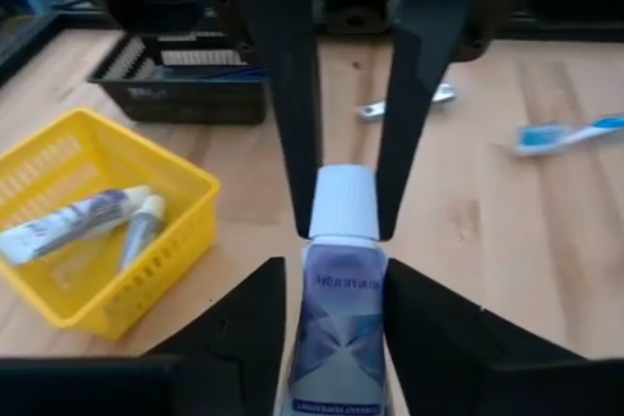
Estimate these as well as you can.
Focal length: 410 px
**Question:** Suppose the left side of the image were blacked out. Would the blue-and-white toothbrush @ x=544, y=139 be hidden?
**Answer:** no

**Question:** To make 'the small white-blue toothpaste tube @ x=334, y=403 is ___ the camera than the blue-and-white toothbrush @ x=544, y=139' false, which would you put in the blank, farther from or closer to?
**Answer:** farther from

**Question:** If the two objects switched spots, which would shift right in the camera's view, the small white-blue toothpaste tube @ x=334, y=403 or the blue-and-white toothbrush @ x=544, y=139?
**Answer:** the small white-blue toothpaste tube

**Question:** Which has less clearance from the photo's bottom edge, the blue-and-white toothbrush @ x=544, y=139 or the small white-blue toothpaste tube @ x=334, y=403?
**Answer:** the small white-blue toothpaste tube

